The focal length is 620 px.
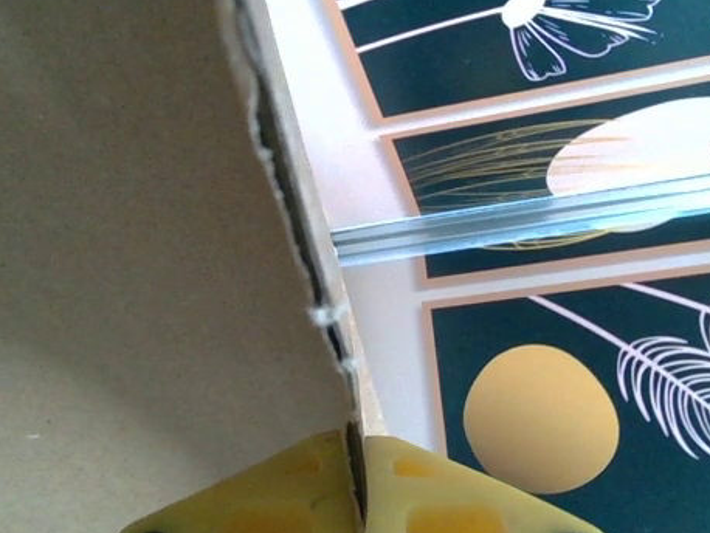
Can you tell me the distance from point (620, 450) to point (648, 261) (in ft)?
0.775

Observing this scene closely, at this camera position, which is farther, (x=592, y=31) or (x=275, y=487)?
(x=592, y=31)

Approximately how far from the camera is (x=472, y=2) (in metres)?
0.457

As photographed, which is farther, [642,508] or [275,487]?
[642,508]

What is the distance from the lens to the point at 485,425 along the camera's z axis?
0.767 metres

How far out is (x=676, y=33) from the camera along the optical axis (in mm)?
507

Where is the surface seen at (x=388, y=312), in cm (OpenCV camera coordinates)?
(4.5, 6.2, 84.1)

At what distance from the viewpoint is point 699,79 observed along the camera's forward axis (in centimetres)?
57.3

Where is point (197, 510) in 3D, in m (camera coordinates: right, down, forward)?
(-0.018, 0.028, 0.070)

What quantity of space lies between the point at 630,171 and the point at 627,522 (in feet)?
1.338

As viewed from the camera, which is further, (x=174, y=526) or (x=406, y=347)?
(x=406, y=347)

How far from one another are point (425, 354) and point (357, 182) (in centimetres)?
24.9

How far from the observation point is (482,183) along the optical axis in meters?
0.752

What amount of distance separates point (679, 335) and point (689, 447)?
0.129 meters

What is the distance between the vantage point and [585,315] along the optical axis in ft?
2.558

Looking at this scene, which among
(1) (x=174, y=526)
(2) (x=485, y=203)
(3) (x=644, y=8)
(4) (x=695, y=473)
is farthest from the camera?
(2) (x=485, y=203)

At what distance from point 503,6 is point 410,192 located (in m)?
0.320

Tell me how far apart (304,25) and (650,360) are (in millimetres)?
569

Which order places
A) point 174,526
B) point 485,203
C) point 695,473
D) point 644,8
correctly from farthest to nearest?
point 485,203 > point 695,473 > point 644,8 > point 174,526

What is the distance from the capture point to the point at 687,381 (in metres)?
0.730

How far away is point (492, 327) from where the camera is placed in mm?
803

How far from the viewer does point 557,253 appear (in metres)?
0.811

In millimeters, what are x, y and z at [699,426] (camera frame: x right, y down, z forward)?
(396, 184, 713)
